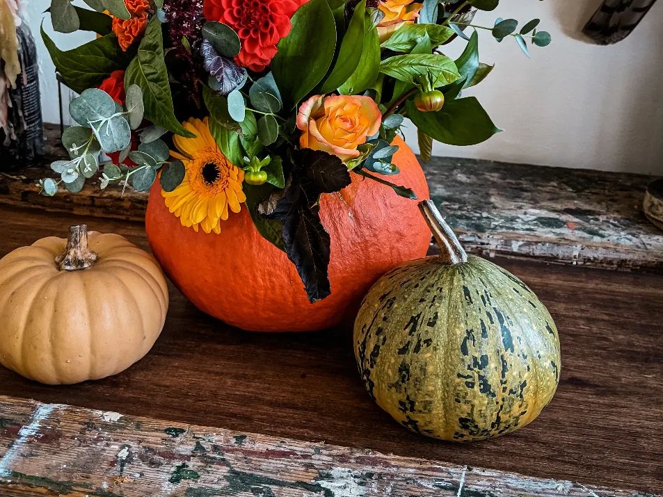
Prompt: Distance, the floral arrangement at (x=273, y=51) to the tan pumpkin at (x=72, y=307) (mm)?
Response: About 242 millimetres.

Prompt: Can the hand, opened 100 millimetres, get around the green speckled gourd?
Response: No.

Prompt: The tan pumpkin at (x=72, y=307) is how far from the camera (mm)?
Response: About 753 millimetres.

